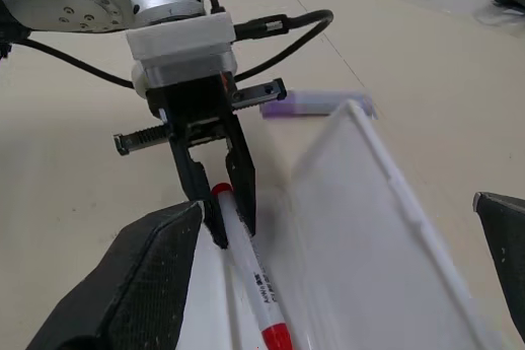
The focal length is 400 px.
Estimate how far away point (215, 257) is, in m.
0.27
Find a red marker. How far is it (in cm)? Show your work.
Location: (258, 287)
Edge pixels: (247, 293), (271, 284)
Apparent size = √((271 - 247)² + (293 - 284)²) = 26 px
True size ≈ 1.4 cm
Distance = focal length · true size / apparent size = 400 · 1.4 / 26 = 21.5 cm
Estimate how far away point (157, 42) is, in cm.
17.4
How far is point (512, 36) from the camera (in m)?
0.55
